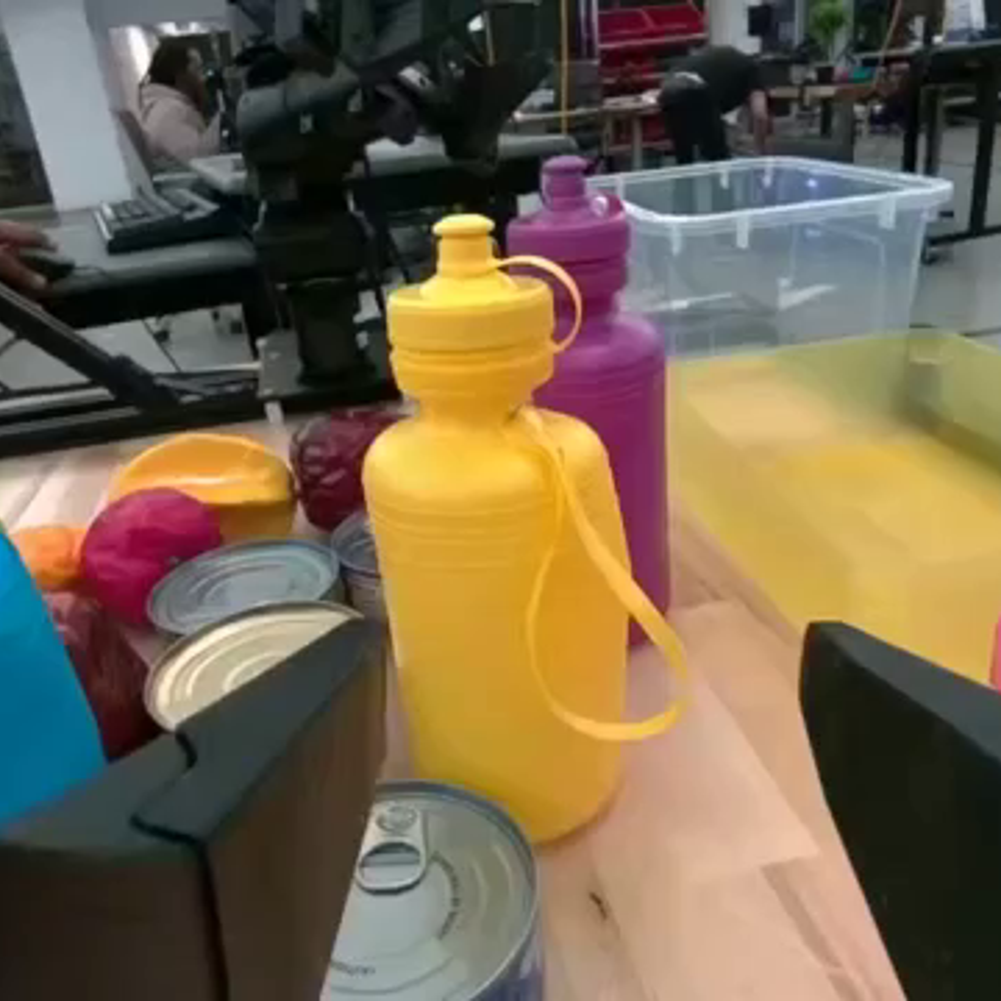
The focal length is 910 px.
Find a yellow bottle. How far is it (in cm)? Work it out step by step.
Location: (496, 529)
Edges: (379, 562), (616, 499)
Size in pixels = sqrt((616 - 379)^2 + (562 - 499)^2) = 245 px
Physical size ≈ 7.2 cm
Distance from the camera = focal length * physical size / size in pixels = 910 * 7.2 / 245 = 26.7 cm
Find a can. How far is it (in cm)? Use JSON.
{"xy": [426, 891], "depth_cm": 24.4}
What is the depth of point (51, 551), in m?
0.434
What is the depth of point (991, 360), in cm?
50.1
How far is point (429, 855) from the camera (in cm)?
25.7
